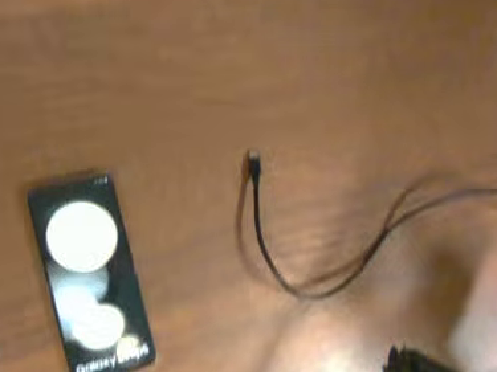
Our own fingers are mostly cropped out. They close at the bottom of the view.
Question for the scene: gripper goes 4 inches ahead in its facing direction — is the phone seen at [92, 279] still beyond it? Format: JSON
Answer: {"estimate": true}
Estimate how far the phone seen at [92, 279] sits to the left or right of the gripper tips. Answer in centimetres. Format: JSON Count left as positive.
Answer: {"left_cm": 8.4}
